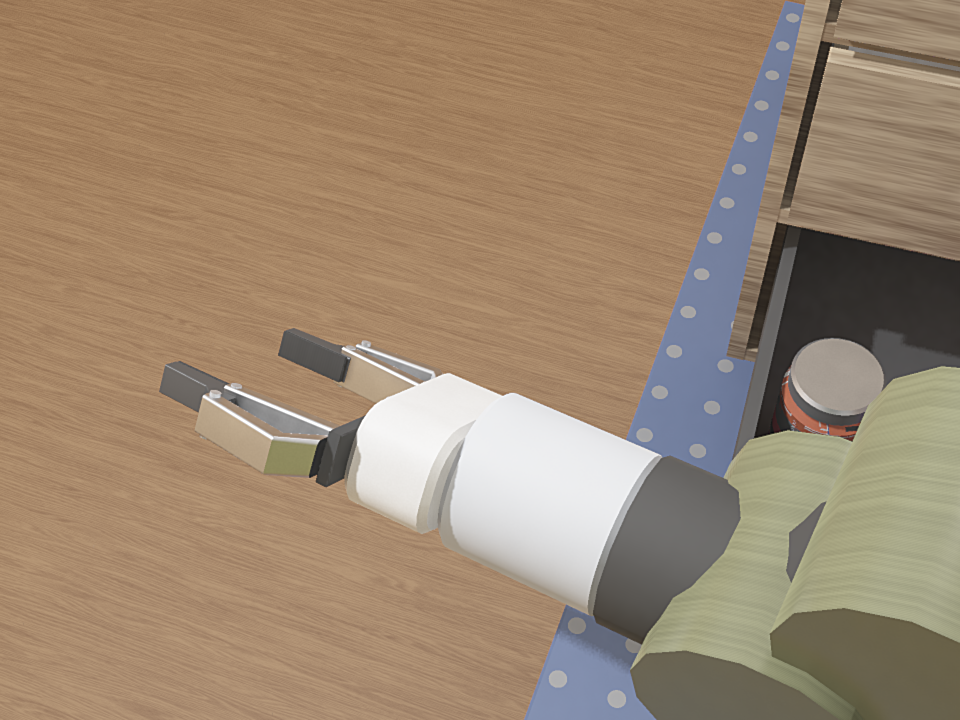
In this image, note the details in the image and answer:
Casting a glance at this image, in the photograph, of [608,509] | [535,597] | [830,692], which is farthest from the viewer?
[535,597]

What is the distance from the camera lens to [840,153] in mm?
785

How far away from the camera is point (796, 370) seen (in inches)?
32.62

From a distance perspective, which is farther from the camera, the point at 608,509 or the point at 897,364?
the point at 897,364

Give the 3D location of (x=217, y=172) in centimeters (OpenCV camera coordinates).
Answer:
(-42.5, -30.4, 227.3)

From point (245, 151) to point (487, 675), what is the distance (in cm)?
99.3

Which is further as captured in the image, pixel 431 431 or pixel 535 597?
pixel 535 597

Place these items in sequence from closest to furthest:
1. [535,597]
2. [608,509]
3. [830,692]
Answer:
[830,692], [608,509], [535,597]

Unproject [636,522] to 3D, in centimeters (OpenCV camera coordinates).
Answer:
(5.9, 6.2, 53.1)

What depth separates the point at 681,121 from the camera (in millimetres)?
2328

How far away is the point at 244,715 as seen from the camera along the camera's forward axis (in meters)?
1.739

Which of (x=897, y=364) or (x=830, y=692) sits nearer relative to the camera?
(x=830, y=692)

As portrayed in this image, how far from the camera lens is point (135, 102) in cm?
236.9

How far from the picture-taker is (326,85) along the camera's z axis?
2.388m

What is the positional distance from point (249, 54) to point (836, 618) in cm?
214.5

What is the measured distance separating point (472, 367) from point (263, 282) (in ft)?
1.173

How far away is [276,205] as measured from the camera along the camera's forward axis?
223.0cm

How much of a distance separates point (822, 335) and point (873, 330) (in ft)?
0.118

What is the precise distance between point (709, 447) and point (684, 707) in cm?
41.8

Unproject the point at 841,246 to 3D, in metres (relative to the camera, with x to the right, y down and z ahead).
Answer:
(0.262, -0.082, 1.018)

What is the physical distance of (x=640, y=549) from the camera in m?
0.529

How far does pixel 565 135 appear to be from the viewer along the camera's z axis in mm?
2313

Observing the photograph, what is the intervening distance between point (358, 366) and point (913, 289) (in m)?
0.500
